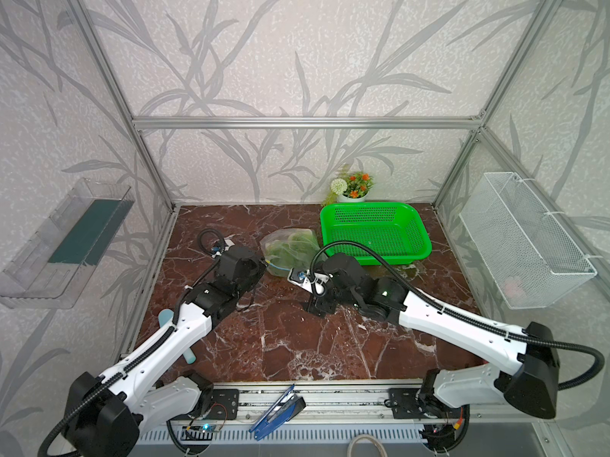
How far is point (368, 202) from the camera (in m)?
1.123
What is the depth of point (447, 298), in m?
0.952
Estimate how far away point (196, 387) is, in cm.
63.5
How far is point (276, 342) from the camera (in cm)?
86.0
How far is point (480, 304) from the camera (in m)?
0.978
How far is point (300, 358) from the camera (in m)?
0.826
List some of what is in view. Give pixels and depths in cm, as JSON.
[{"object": "small flower pot", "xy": [341, 198], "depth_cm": 110.5}, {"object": "blue clip tool", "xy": [290, 402], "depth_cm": 73.3}, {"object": "white wire basket", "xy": [533, 259], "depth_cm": 63.7}]
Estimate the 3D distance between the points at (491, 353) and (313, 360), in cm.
50.0
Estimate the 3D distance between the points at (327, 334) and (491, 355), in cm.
49.5
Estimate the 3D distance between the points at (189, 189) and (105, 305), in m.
0.552
